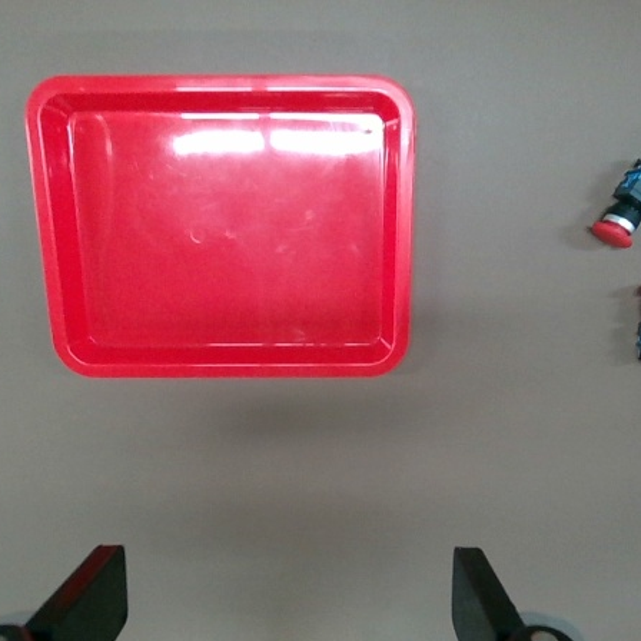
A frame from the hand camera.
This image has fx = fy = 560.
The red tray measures 0.332 meters across.
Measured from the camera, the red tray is 0.516 meters away.
